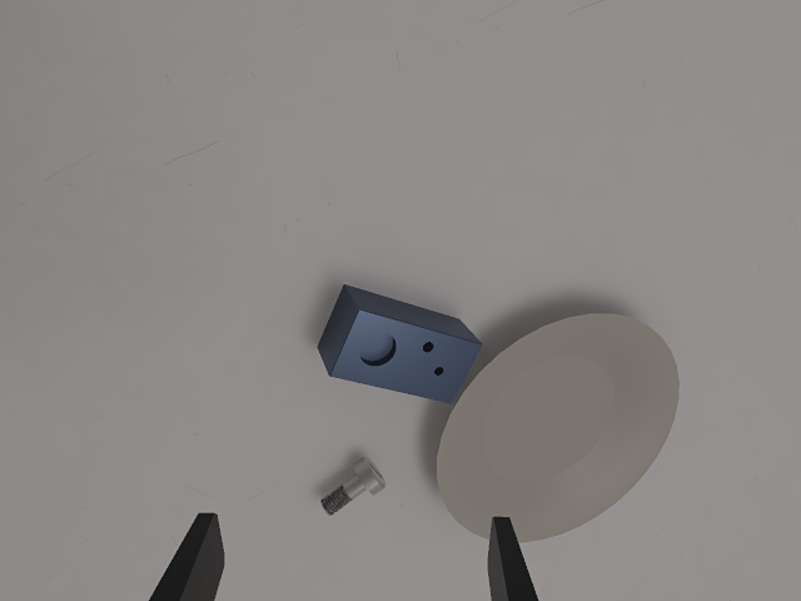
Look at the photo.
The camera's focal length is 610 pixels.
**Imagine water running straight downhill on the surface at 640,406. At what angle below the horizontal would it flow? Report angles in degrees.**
Around 27°

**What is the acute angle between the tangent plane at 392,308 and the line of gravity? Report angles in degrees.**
Around 0°

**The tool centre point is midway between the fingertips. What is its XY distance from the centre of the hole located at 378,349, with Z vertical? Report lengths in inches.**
Around 3 in

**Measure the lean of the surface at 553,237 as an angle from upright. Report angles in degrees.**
Around 90°

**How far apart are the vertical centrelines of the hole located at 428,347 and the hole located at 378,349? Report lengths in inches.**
Around 1 in

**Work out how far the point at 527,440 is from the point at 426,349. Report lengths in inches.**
Around 5 in

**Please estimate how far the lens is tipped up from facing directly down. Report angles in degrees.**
Around 31°

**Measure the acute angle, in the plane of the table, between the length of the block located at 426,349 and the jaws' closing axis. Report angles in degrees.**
Around 24°

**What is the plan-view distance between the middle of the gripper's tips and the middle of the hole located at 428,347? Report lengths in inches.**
Around 4 in

